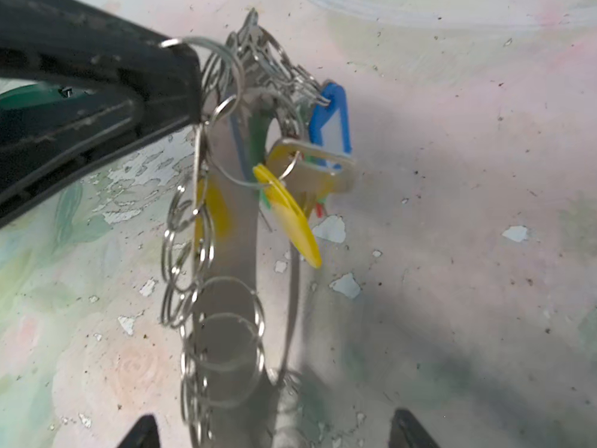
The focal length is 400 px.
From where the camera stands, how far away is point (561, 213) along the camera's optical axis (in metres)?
0.228

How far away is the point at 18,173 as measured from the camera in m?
0.088

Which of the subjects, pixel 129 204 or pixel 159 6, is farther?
pixel 159 6

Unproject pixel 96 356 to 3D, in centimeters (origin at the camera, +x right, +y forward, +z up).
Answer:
(-12.9, 25.2, -7.9)

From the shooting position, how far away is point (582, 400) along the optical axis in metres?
0.192

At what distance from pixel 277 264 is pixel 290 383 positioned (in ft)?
0.210

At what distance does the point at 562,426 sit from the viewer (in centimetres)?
18.9

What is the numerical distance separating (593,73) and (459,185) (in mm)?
109

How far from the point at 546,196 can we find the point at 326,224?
121 mm

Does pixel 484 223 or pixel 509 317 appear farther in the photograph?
pixel 484 223

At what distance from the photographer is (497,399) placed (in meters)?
0.198

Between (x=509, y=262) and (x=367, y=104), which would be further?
(x=367, y=104)

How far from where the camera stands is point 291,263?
0.816ft

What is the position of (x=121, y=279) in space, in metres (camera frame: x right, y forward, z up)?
(-0.122, 0.273, -0.036)

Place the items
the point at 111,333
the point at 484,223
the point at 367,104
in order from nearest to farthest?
the point at 484,223, the point at 111,333, the point at 367,104

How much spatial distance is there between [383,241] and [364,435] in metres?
0.096

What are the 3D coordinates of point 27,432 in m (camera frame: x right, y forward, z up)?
(-0.166, 0.241, -0.119)

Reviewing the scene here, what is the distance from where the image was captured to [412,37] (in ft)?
1.005

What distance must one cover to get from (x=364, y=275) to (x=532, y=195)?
0.101 m

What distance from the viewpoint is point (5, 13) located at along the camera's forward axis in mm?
60

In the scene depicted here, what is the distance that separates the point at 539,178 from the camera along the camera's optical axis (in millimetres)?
239

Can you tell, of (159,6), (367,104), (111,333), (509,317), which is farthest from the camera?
(159,6)

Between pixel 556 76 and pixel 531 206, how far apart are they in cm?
9.2
